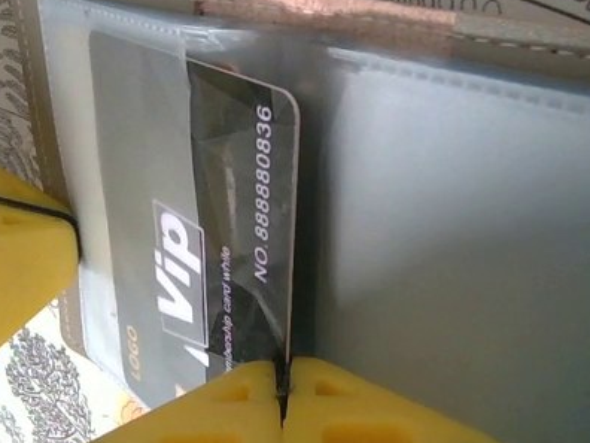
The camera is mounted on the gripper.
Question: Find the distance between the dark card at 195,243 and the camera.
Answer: 0.100m.

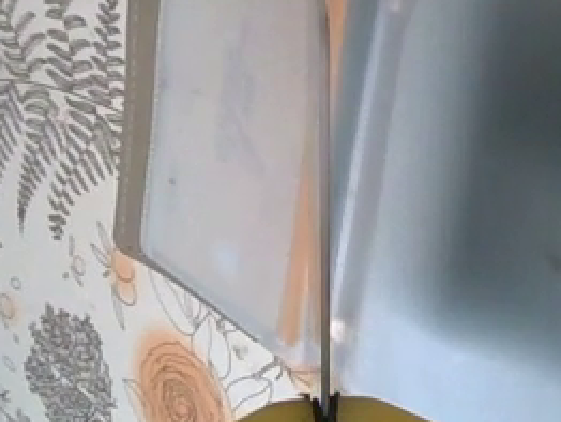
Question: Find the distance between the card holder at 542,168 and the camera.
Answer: 0.133m.

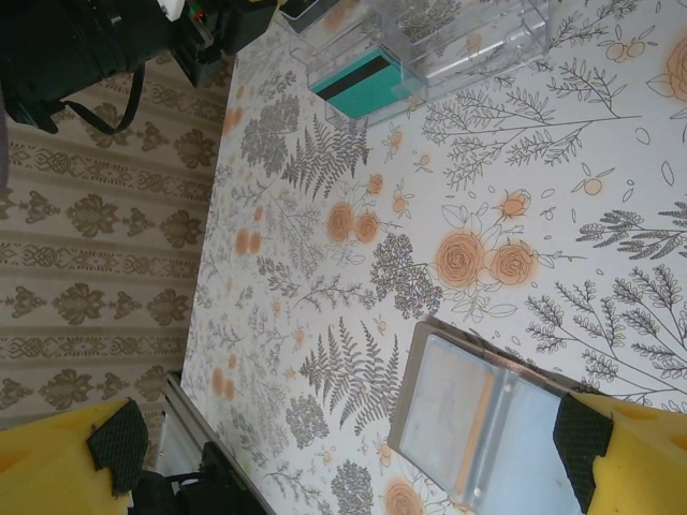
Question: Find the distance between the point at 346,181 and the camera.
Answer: 0.414m.

